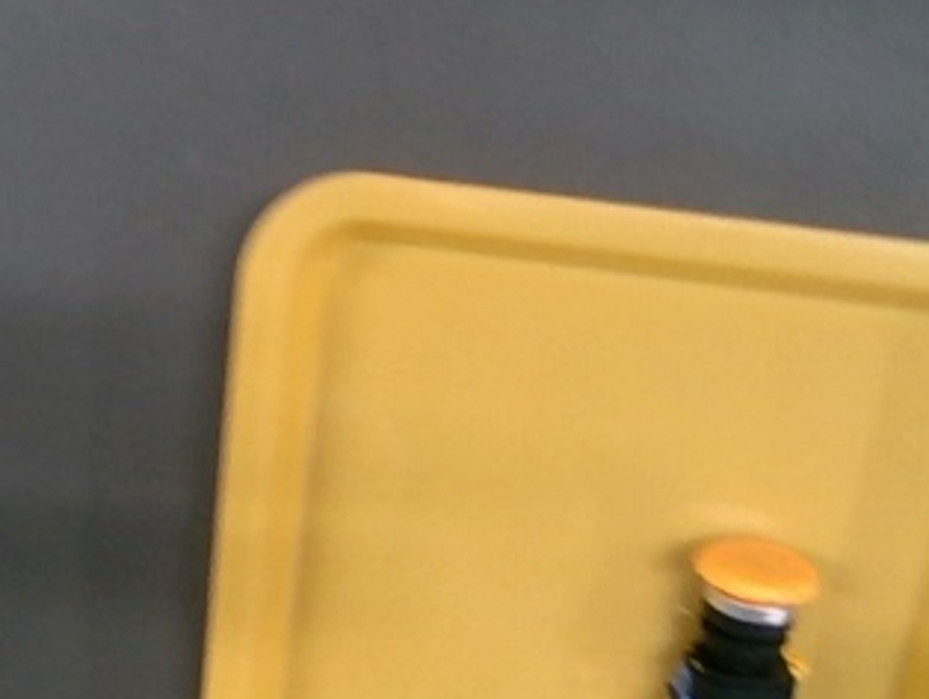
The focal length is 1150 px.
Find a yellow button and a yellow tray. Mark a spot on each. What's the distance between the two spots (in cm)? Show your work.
Yellow button: pixel (752, 570), depth ≈ 37.5 cm
Yellow tray: pixel (510, 398), depth ≈ 38.8 cm
Difference in the image plane ≈ 9.6 cm
Depth difference = 38.8 - 37.5 = 1.3 cm
Total distance = √(difference in the image plane² + depth difference²) = √(9.6² + 1.3²) = 9.7 cm
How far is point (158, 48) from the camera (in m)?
0.372
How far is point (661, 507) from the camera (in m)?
0.393
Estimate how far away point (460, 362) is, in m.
0.386
